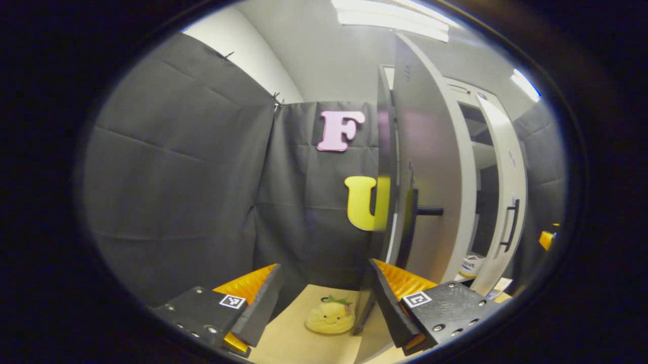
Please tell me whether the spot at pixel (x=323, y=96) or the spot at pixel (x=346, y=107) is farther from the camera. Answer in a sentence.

That's the spot at pixel (x=323, y=96).

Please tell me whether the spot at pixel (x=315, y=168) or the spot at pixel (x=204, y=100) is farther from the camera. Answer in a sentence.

That's the spot at pixel (x=315, y=168).

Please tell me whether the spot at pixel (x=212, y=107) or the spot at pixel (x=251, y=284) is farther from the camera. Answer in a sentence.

That's the spot at pixel (x=212, y=107).

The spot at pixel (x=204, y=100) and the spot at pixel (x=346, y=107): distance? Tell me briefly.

Around 89.2 centimeters, point to point.

